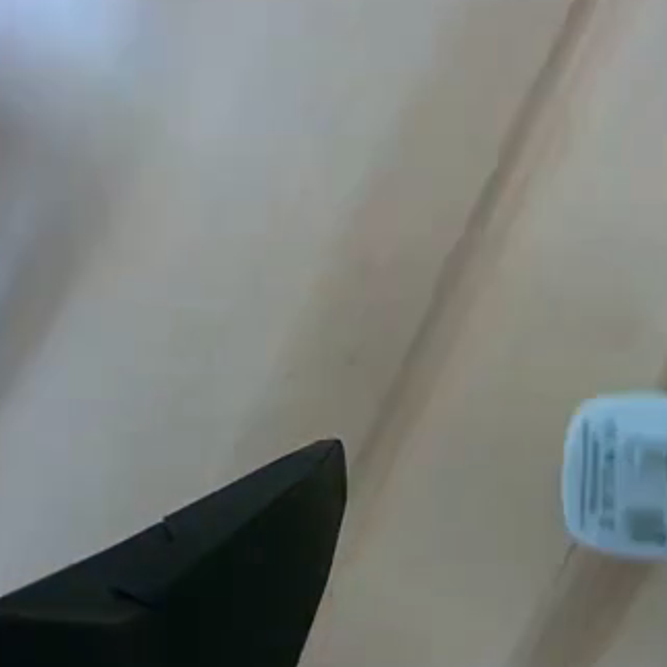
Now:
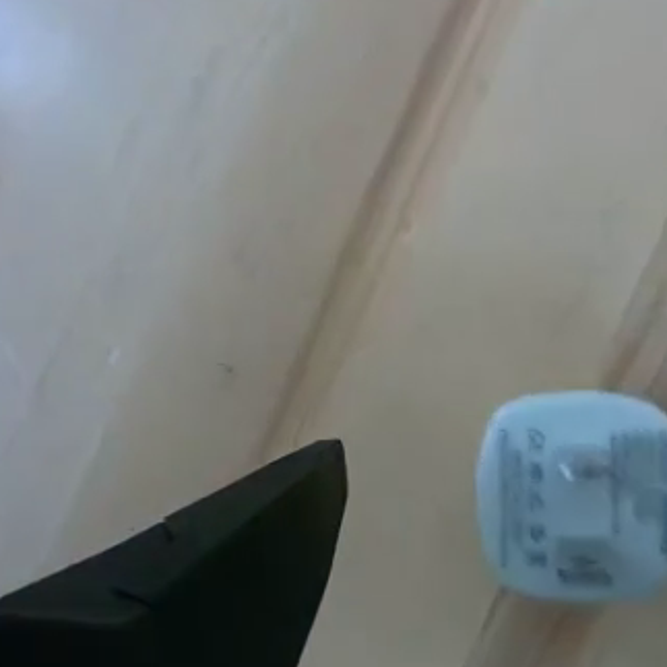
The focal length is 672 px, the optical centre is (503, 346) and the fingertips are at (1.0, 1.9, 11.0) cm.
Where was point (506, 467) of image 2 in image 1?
[587, 450]
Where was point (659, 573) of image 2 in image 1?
out of view
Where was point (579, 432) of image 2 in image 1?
[645, 427]
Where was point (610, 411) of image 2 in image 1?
out of view
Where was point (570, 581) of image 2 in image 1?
[632, 542]
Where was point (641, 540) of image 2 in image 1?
out of view
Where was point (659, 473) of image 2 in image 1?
out of view
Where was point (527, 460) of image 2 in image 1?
[603, 446]
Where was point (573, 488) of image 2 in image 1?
[638, 470]
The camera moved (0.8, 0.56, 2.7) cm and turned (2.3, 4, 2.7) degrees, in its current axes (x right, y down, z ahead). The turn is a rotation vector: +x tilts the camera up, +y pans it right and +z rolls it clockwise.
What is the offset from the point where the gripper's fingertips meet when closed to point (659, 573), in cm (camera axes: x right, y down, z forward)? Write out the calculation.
In image 1: out of view, so can't triangulate
Estimated depth ≈ 9.1 cm
Right of the camera = (x - centre x) * depth / focal length = (659 - 503) * 9.1 / 672 = 2.1 cm
Down from the camera = (y - centre y) * depth / focal length = (573 - 346) * 9.1 / 672 = 3.1 cm
Offset = (right, down, depth) - fingertips = (2.1, 3.1, 9.1) - (1.0, 1.9, 11.0) = (1.1, 1.2, -1.9) cm
Would the fingertips close on that exact spot? yes
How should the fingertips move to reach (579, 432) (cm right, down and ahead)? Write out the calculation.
In image 1: (645, 427)
Lens distortion: small, but the shift is too small to rely on once the turn is undone
Estimated depth ≈ 9.2 cm
Right of the camera = (x - centre x) * depth / focal length = (579 - 503) * 9.2 / 672 = 1.0 cm
Down from the camera = (y - centre y) * depth / focal length = (432 - 346) * 9.2 / 672 = 1.2 cm
Offset = (right, down, depth) - fingertips = (1.0, 1.2, 9.2) - (1.0, 1.9, 11.0) = (0.0, -0.7, -1.8) cm
Would the fingertips close on that exact spot? maybe
